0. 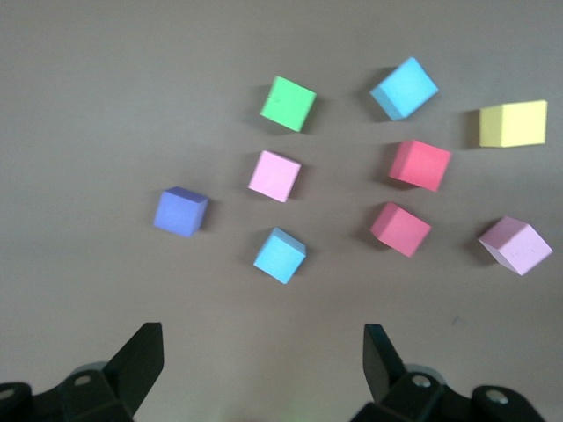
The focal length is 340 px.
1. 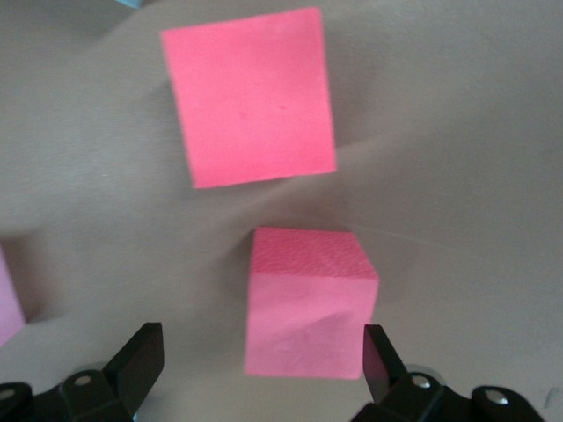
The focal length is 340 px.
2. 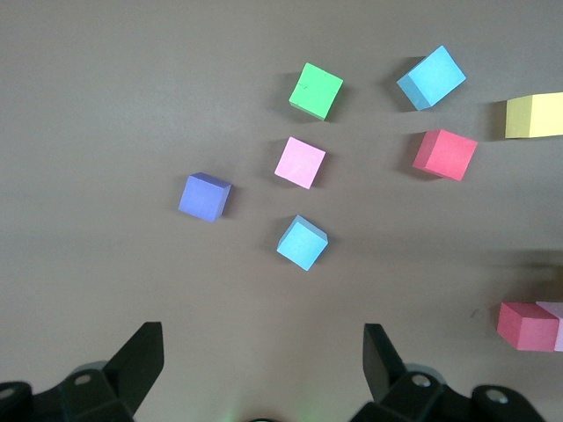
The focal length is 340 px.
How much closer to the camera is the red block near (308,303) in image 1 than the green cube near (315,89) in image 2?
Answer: 0.337 metres.
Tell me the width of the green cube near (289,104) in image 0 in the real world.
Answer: About 0.063 metres.
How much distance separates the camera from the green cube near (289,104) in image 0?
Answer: About 0.496 metres.
